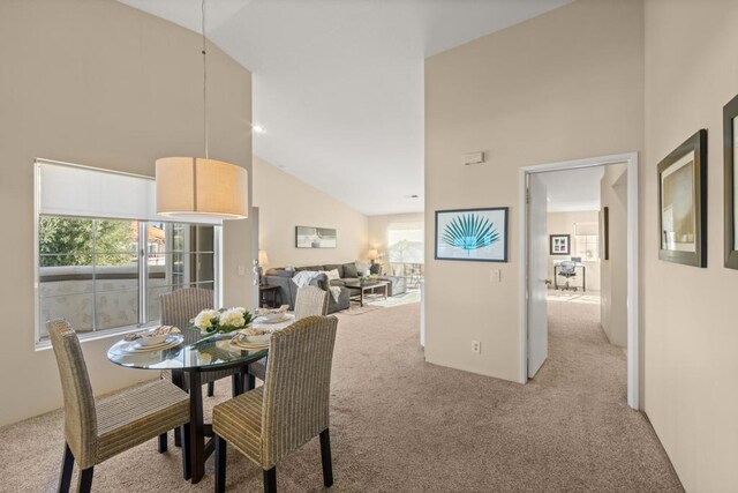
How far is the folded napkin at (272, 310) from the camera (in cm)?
262.7
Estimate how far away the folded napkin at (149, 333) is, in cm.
208.4
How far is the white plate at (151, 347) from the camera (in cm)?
196.4
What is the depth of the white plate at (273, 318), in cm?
241.2
